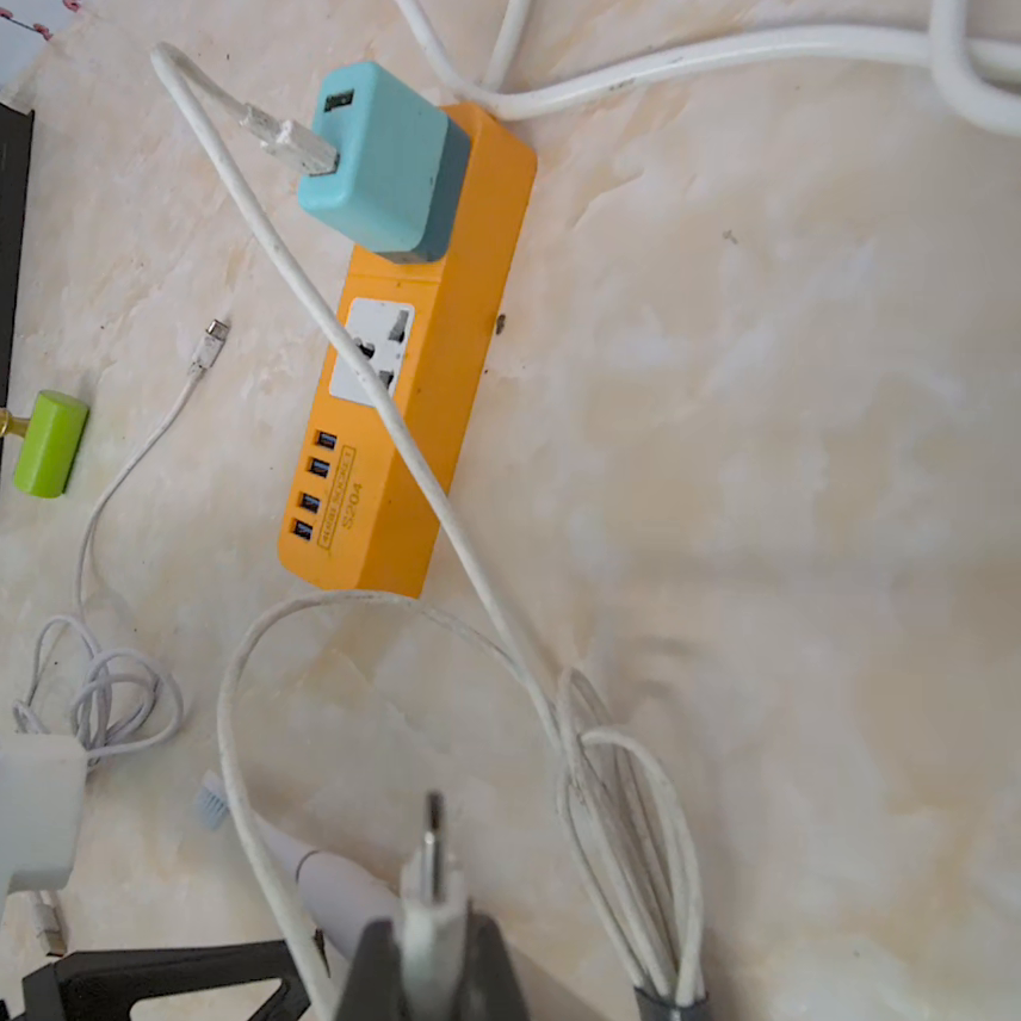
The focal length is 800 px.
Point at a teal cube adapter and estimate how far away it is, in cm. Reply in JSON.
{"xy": [391, 134], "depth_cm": 23.2}
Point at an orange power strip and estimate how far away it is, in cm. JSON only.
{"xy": [415, 313], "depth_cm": 26.2}
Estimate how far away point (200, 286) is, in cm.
42.8
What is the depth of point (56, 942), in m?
0.43
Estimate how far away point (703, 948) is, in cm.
20.1
